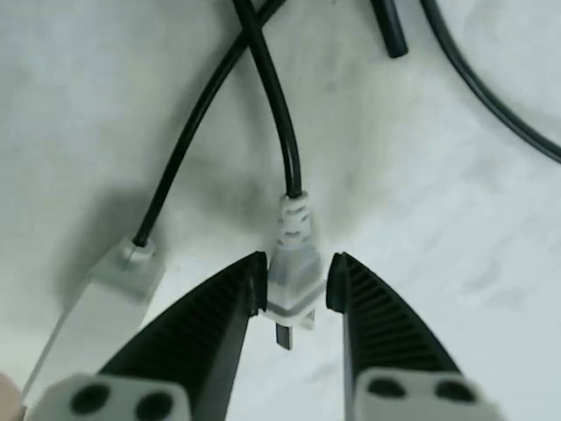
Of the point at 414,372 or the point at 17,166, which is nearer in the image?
the point at 414,372

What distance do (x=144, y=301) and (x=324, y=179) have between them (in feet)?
0.21

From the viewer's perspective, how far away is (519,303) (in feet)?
0.51

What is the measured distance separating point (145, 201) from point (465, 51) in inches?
4.09

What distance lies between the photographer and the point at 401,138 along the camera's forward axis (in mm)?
121

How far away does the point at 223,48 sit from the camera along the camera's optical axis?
0.350 feet

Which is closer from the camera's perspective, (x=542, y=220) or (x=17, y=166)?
(x=17, y=166)

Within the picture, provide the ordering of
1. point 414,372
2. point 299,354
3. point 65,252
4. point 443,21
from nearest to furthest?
point 414,372 → point 443,21 → point 65,252 → point 299,354

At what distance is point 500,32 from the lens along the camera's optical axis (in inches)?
4.33

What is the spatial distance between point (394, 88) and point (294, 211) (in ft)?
0.15

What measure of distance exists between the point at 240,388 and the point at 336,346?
0.04 metres

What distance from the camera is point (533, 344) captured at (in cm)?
16.5

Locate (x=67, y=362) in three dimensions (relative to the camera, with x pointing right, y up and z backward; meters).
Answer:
(-0.062, -0.042, -0.111)

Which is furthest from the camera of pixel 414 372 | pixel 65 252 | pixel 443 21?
pixel 65 252

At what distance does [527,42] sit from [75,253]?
0.15 metres

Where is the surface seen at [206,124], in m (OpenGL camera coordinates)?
(-0.024, 0.025, -0.115)

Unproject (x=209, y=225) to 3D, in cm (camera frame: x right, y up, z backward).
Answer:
(-2.6, -0.5, -12.9)

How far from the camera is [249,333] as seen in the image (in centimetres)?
14.9

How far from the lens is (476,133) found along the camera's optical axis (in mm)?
123

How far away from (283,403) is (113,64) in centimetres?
14.1

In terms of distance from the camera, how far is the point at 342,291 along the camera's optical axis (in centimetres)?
11.4

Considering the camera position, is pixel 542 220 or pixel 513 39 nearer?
pixel 513 39

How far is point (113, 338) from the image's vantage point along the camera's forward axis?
0.11 m
